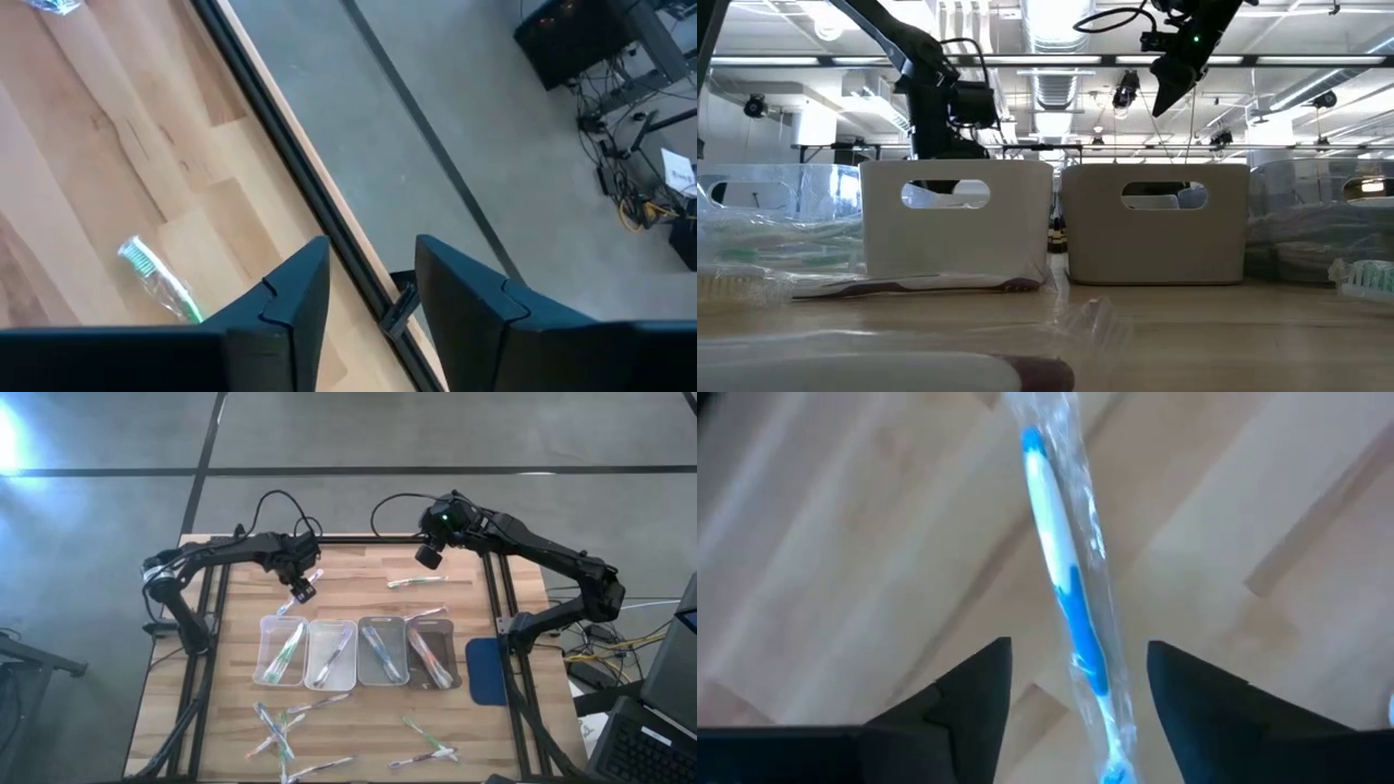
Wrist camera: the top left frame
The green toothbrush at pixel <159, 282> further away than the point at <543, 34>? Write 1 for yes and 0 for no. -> 0
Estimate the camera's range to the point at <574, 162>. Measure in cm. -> 220.7
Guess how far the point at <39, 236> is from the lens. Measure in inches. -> 10.6
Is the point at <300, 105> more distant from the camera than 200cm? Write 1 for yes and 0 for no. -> 0
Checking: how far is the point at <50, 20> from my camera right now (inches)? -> 12.6
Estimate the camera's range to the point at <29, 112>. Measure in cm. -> 29.2
